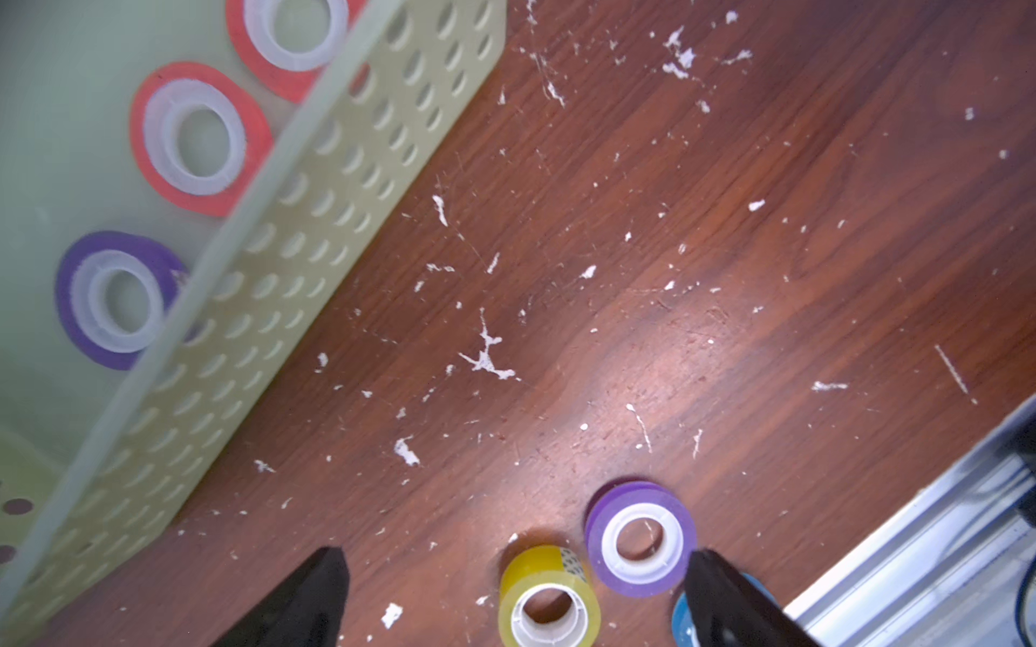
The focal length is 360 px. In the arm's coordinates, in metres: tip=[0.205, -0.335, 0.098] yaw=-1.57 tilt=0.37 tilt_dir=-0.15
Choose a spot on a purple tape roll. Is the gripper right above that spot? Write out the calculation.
Purple tape roll: at (638, 500)
Going straight down, the gripper lands at: (509, 443)
Gap right in the picture ≈ 0.061 m
Gap up in the picture ≈ -0.025 m
Picture right, in the arm's axes = (cos(yaw), sin(yaw)) = (cos(-1.57), sin(-1.57)) = (0.001, -1.000)
Picture up, in the arm's axes = (-sin(yaw), cos(yaw)) = (1.000, 0.001)
Move = gap right * picture right + gap up * picture up = 0.061 * (0.001, -1.000) + (-0.025) * (1.000, 0.001) = (-0.025, -0.061) m
Goal = tip + move = (0.205, -0.335) + (-0.025, -0.061) = (0.180, -0.396) m
Length of the move = sqrt((-0.025)^2 + (-0.061)^2) = 0.066 m
Lined up (within 0.02 m)? 0.066 >= 0.02, so no
